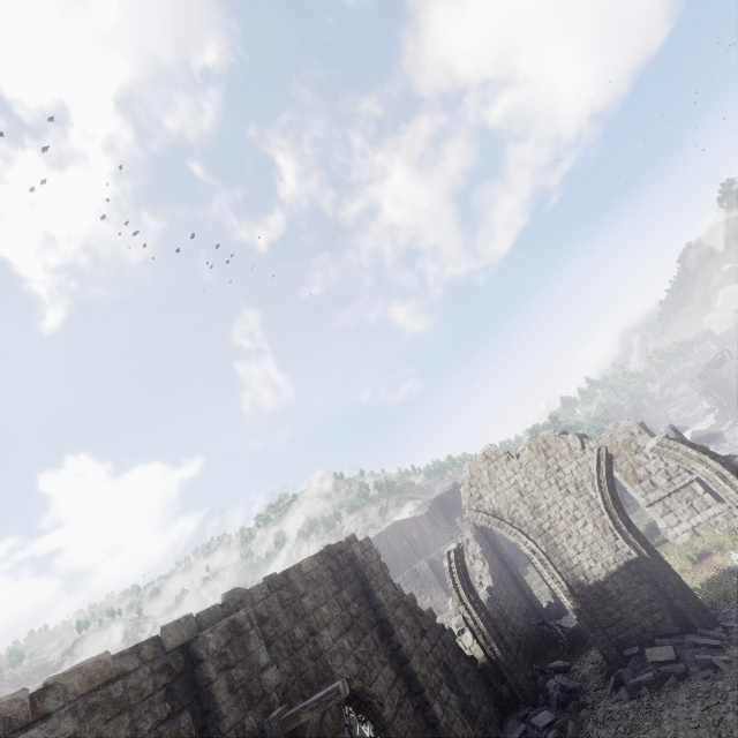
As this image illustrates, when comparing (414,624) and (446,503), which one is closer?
(414,624)

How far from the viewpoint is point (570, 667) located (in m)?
14.1

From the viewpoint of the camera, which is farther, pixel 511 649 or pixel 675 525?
pixel 675 525

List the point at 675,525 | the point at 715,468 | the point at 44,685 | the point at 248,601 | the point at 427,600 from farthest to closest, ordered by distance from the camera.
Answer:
the point at 427,600 → the point at 675,525 → the point at 715,468 → the point at 248,601 → the point at 44,685

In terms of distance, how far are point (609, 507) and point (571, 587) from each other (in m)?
2.97

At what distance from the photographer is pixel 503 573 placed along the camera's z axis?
20781mm

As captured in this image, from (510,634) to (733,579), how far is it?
8594mm

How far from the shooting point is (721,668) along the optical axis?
9.17 metres

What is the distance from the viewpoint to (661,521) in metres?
20.1

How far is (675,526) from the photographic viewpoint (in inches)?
761

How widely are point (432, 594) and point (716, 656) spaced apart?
2886 cm

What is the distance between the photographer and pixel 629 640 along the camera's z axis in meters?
11.4

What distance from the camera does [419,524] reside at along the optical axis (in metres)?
56.5

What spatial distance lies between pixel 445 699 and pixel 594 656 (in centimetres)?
736

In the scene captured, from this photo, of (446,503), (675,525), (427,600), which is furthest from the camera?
(446,503)

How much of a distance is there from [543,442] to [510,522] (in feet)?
10.5

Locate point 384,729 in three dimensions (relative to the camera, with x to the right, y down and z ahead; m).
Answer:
(0.36, 8.35, 8.55)

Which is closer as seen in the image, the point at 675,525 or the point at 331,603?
the point at 331,603

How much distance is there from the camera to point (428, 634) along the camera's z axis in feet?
39.2

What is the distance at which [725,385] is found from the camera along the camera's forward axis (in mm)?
64688

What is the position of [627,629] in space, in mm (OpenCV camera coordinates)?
(8057, 8093, 11484)

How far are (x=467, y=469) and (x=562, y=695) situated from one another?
7356 mm

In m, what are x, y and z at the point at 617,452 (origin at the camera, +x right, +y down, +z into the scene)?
(14.10, 4.74, 20.94)
